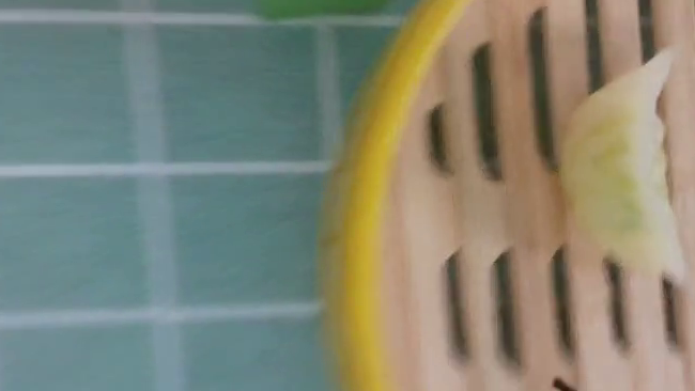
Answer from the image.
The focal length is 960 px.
range to the point at (227, 192): 10.2 inches
the point at (633, 339) z-depth: 9.5 inches
straight-line distance the point at (299, 256) to the point at (500, 361): 2.4 inches
